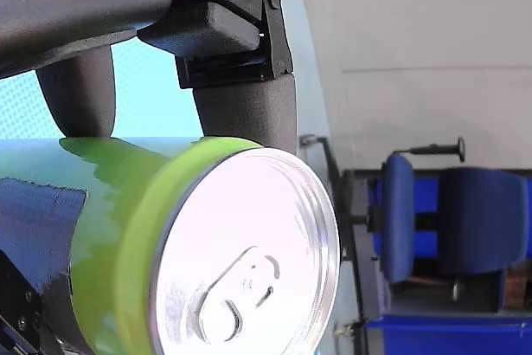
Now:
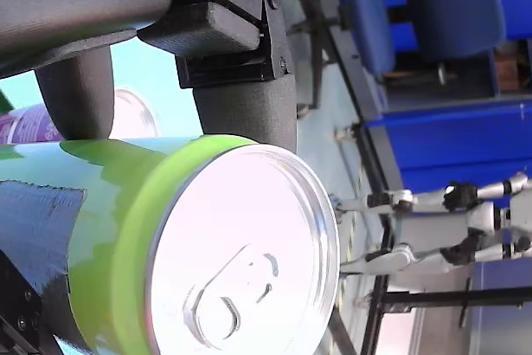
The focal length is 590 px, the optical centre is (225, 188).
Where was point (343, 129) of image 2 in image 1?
[344, 326]
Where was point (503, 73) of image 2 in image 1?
[511, 289]
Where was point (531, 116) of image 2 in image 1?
[530, 337]
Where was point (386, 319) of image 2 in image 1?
out of view
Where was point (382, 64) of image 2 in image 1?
[401, 270]
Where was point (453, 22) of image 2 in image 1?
[478, 236]
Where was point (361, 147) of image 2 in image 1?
[357, 347]
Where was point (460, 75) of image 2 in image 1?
[468, 286]
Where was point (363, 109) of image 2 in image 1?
[367, 308]
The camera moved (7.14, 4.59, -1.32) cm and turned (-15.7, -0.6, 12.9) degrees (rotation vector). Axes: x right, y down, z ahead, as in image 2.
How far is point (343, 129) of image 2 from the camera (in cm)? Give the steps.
Same point in image 1: (344, 326)
Lens distortion: too large to triangulate
Depth ≈ 260.9 cm
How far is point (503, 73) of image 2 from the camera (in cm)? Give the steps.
Same point in image 1: (511, 289)
Lens distortion: too large to triangulate
Depth ≈ 246.6 cm
